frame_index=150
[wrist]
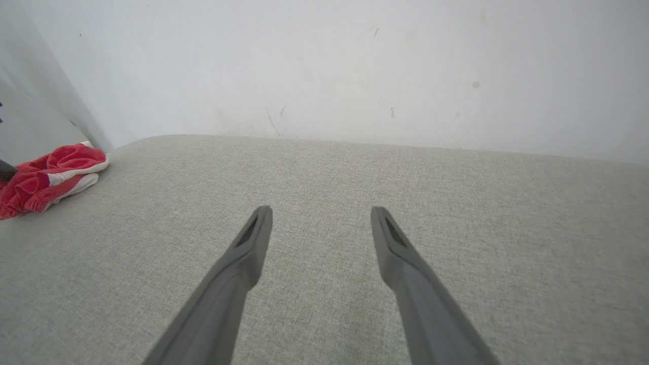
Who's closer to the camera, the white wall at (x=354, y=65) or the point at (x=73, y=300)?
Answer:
the point at (x=73, y=300)
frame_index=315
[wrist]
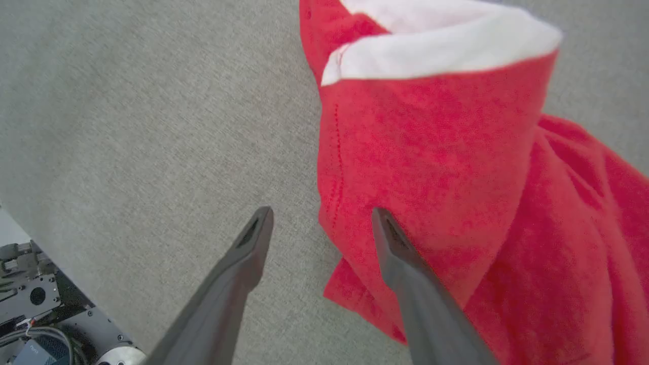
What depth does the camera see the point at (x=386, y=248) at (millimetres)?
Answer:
85 millimetres
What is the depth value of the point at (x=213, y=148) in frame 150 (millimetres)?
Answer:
388 millimetres
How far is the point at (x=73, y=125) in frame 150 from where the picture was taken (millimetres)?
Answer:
826 millimetres
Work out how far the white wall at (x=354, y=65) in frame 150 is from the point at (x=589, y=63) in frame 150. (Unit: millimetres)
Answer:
315 millimetres
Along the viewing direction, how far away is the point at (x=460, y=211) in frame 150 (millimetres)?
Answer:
199 millimetres
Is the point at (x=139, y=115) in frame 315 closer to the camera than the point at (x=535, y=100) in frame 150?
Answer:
yes
